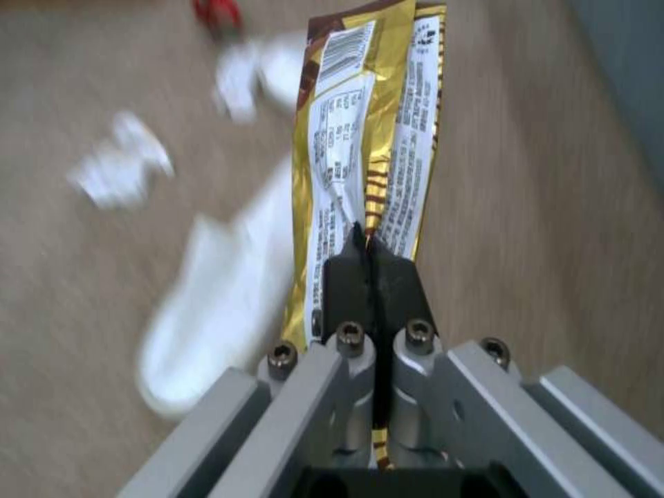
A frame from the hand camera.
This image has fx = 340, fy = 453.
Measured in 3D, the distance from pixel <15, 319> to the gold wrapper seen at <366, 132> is 42.3 centimeters.
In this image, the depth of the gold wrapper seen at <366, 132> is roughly 15.8 centimeters.
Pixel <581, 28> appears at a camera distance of 51.3 centimeters.
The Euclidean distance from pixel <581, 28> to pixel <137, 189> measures 67.2 centimeters.
